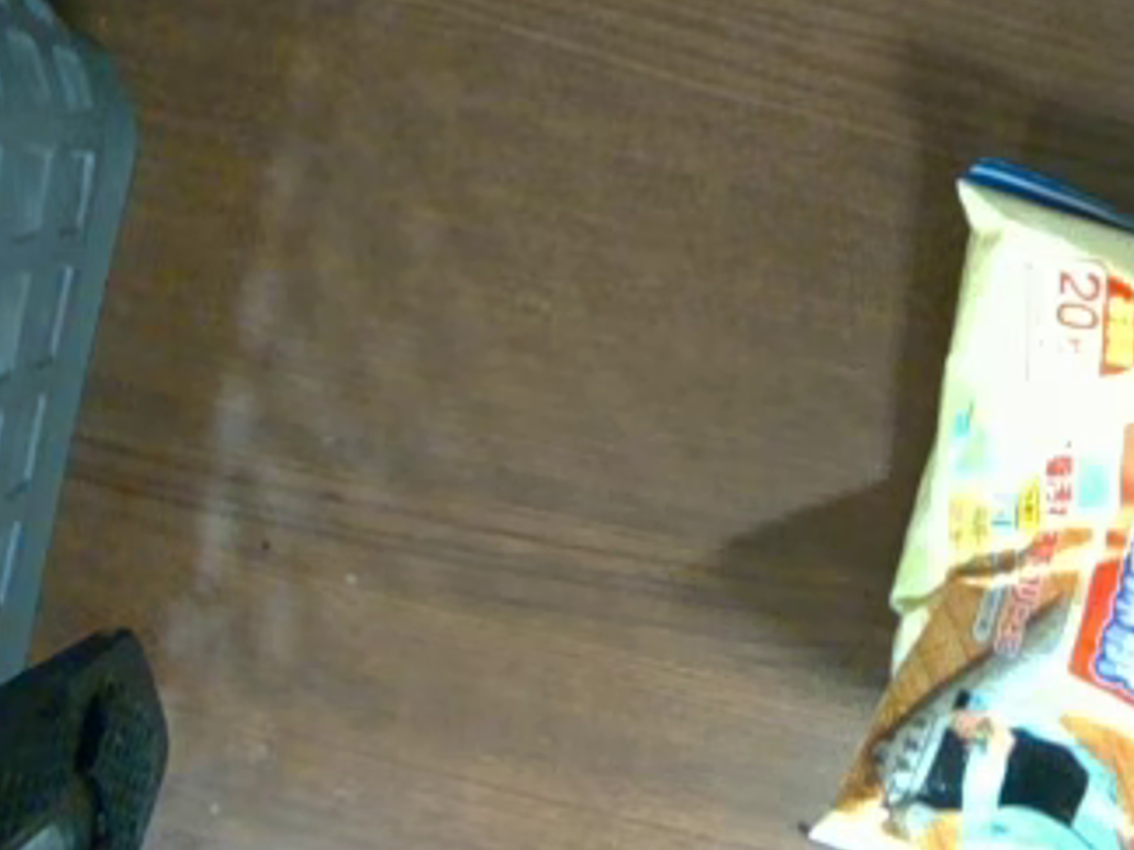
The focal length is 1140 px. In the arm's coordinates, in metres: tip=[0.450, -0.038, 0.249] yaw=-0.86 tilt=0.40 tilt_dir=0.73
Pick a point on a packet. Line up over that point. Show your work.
Packet: at (1062, 785)
Where the gripper would land: (733, 346)
Error right in the picture ≈ 0.092 m
Error up in the picture ≈ -0.116 m
Picture right, in the arm's axes = (cos(yaw), sin(yaw)) = (cos(-0.86), sin(-0.86)) = (0.652, -0.758)
Picture up, in the arm's axes = (-sin(yaw), cos(yaw)) = (0.758, 0.652)
Move = error right * picture right + error up * picture up = 0.092 * (0.652, -0.758) + (-0.116) * (0.758, 0.652) = (-0.028, -0.145) m
Goal = tip + move = (0.450, -0.038) + (-0.028, -0.145) = (0.422, -0.183) m
Length of the move = sqrt((-0.028)^2 + (-0.145)^2) = 0.148 m
Lined up already (within 0.02 m)? 0.148 >= 0.02, so no
